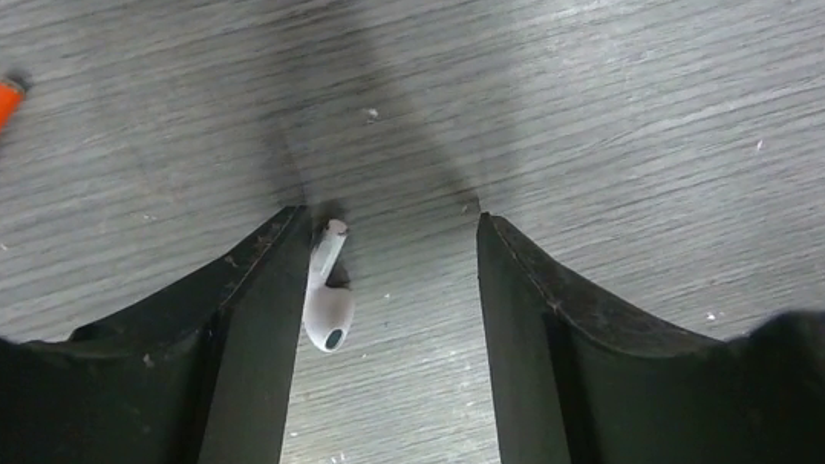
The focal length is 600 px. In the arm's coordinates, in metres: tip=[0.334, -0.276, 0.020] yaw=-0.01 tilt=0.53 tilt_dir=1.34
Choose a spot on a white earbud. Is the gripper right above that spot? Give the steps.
White earbud: pixel (329, 307)
Going straight down, the gripper lands at: (389, 214)
Error right in the image ≈ -0.016 m
Error up in the image ≈ -0.021 m
Image right, in the arm's axes = (cos(yaw), sin(yaw)) = (cos(-0.01), sin(-0.01)) = (1.000, -0.010)
Image up, in the arm's axes = (-sin(yaw), cos(yaw)) = (0.010, 1.000)
Move = error right × image right + error up × image up = -0.016 × (1.000, -0.010) + (-0.021) × (0.010, 1.000) = (-0.016, -0.021) m
Goal = tip + move = (0.334, -0.276) + (-0.016, -0.021) = (0.318, -0.297) m
Distance to move = √((-0.016)² + (-0.021)²) = 0.026 m
Lined up (within 0.02 m)? 0.026 ≥ 0.02, so no
